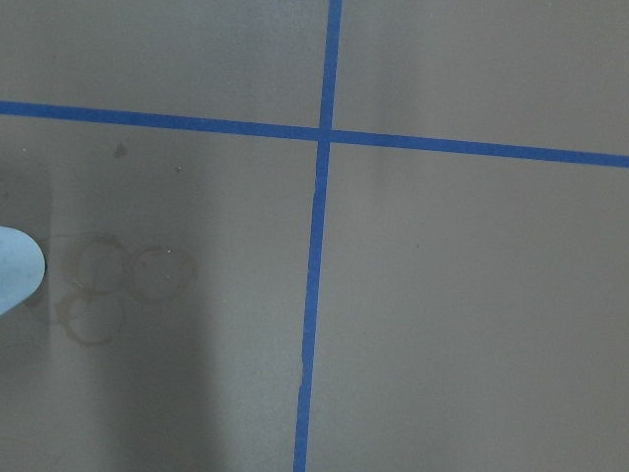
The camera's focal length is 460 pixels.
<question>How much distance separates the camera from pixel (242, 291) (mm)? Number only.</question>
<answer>358</answer>
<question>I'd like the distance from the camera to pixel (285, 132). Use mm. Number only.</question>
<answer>351</answer>
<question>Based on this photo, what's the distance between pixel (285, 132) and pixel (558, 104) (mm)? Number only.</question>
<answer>218</answer>
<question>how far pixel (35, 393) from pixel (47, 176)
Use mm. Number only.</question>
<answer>168</answer>
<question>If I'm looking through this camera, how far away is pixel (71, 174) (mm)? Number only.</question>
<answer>343</answer>
